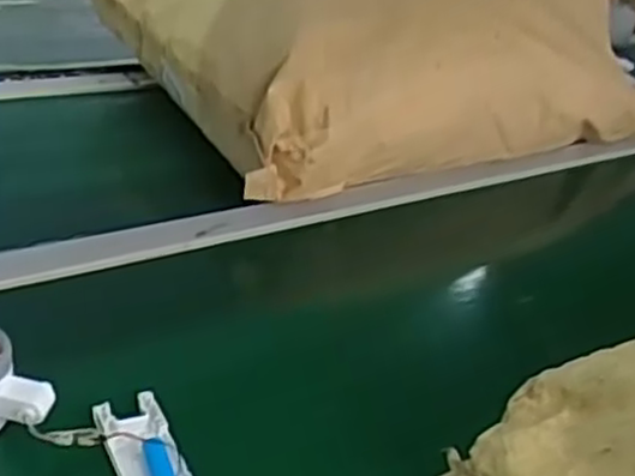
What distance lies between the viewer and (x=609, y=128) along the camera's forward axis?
106.9cm

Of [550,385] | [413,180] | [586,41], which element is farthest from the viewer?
[586,41]

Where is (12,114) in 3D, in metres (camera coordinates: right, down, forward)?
(-0.328, -0.133, 0.919)

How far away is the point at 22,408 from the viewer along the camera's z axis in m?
0.496

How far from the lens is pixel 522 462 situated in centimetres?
46.3

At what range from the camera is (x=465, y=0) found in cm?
91.3

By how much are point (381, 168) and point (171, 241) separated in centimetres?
23.1

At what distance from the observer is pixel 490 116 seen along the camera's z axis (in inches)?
36.71

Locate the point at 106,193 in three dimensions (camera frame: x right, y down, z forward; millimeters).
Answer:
(-226, -47, 920)

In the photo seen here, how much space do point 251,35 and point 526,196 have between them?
1.320 ft

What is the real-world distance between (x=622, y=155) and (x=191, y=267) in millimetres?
592

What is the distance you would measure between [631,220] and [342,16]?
0.568 metres

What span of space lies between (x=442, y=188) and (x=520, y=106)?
0.396 feet

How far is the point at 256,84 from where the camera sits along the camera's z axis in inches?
31.57

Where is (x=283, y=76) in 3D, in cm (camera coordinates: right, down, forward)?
(-3.0, -14.6, 78.2)

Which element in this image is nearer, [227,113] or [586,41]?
[227,113]

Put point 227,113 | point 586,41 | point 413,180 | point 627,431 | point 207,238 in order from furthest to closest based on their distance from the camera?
point 586,41 > point 413,180 > point 227,113 > point 207,238 > point 627,431

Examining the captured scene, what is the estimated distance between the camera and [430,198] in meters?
0.953

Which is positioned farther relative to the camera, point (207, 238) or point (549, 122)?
point (549, 122)

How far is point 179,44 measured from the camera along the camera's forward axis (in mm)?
880

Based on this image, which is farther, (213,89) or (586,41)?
(586,41)

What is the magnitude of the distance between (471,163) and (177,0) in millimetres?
361

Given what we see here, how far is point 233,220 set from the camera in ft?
2.461
